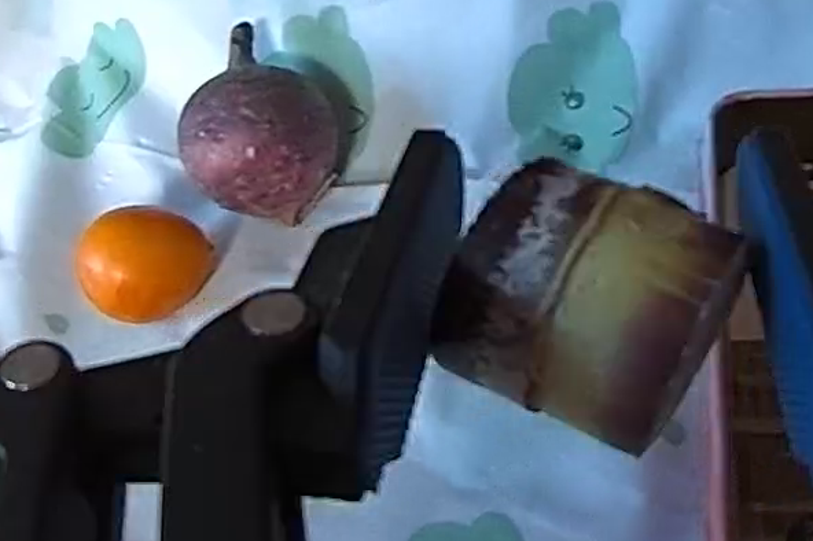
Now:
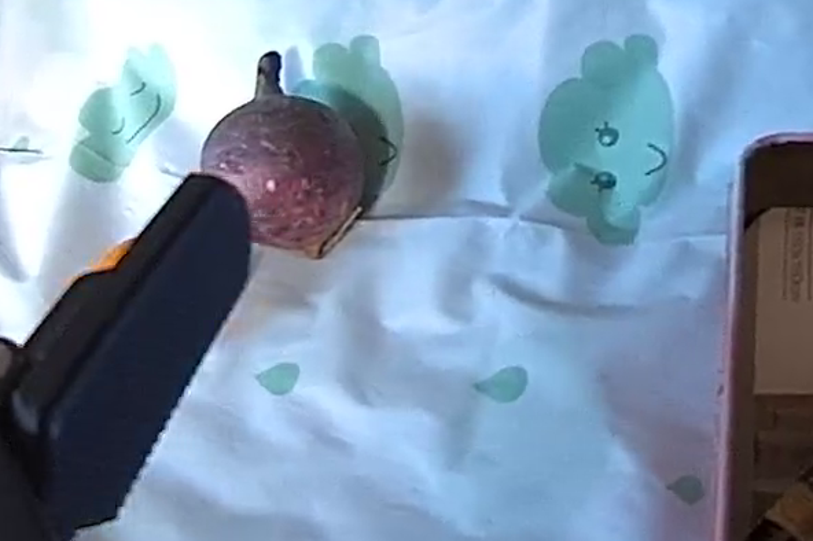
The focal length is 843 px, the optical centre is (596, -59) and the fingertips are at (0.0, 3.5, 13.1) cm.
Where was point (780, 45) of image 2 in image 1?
[739, 9]
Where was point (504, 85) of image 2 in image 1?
[473, 52]
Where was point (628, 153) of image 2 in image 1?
[594, 115]
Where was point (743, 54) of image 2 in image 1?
[703, 18]
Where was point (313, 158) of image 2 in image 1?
[292, 125]
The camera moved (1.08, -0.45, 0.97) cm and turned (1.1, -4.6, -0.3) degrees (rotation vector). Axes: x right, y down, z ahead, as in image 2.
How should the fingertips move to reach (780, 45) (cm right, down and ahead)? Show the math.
Same point in image 1: (739, 9)
Lens distortion: too large to triangulate
Depth ~ 26.1 cm
Right of the camera = (x - centre x) * depth / focal length = (780 - 596) * 26.1 / 843 = 5.7 cm
Down from the camera = (y - centre y) * depth / focal length = (45 - (-59)) * 26.1 / 843 = 3.2 cm
From the fingertips = (right, down, depth) - fingertips = (5.7, 3.2, 26.1) - (0.0, 3.5, 13.1) = (5.7, -0.3, 13.0) cm
Would closing now pinch that exact spot? no
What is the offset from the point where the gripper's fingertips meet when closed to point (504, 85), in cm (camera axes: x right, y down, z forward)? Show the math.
Same point in image 1: (473, 52)
Lens distortion: small
Without the rotation = (473, 52) rotated by (-1.1, 4.6, 0.3) degrees = (541, 67)
Shift in x = 541 - 504 = 37 px
Pixels from centre = 541 - 596 = -55 px
Depth = (focal length * move right - pixels from centre * move ahead) / shift = (843 * 1.08 - (-55) * 0.97) / 37 = (910.44 - (-53.35)) / 37 = 963.79 / 37 = 26.0 cm
Right of the camera = (x - centre x) * depth / focal length = (504 - 596) * 26.0 / 843 = -2.8 cm
Down from the camera = (y - centre y) * depth / focal length = (85 - (-59)) * 26.0 / 843 = 4.4 cm
From the fingertips = (right, down, depth) - fingertips = (-2.8, 4.4, 26.0) - (0.0, 3.5, 13.1) = (-2.8, 0.9, 12.9) cm
Would closing now pinch that exact spot? no
